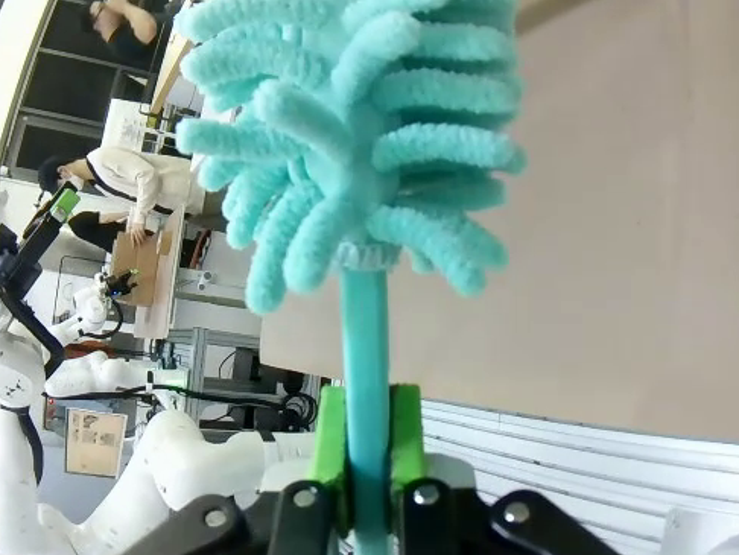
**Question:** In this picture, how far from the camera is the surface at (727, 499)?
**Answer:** 426mm

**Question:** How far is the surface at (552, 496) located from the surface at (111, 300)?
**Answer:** 2273mm

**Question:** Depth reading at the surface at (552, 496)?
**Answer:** 625mm

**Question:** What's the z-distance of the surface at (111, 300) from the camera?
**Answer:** 2377mm

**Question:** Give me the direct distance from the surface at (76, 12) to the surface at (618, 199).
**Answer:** 6842mm

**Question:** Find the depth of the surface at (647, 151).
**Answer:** 442mm

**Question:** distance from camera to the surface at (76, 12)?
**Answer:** 5332mm

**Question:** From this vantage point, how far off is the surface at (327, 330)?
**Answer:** 915mm

